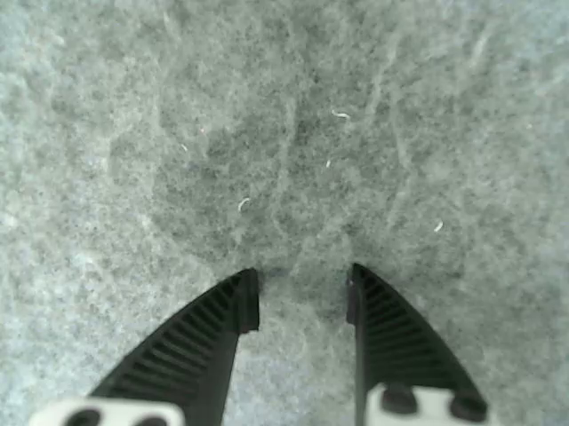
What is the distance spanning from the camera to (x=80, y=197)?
0.113 meters

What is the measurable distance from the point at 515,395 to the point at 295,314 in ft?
0.251

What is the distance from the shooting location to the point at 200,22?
10.0 cm

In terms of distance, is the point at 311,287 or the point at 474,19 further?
the point at 311,287

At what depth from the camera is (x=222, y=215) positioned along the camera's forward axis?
0.114 metres

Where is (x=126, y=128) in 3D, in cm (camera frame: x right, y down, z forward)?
(-4.2, -2.3, 10.8)

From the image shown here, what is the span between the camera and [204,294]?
0.348 feet

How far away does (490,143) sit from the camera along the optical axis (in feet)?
0.350

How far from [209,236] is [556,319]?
0.351 ft

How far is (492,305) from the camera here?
0.120 metres

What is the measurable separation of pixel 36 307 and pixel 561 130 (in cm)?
15.8

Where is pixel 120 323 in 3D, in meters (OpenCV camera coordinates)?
(-0.050, 0.034, 0.124)

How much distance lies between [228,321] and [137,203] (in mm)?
43

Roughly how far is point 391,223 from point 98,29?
92 millimetres

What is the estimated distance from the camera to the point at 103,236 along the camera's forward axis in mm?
117

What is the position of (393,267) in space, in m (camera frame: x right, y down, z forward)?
(0.032, 0.016, 0.117)

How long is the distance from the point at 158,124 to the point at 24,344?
0.275ft

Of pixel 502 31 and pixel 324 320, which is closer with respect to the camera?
pixel 502 31

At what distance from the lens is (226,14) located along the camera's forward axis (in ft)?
0.326

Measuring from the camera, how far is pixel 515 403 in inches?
5.12
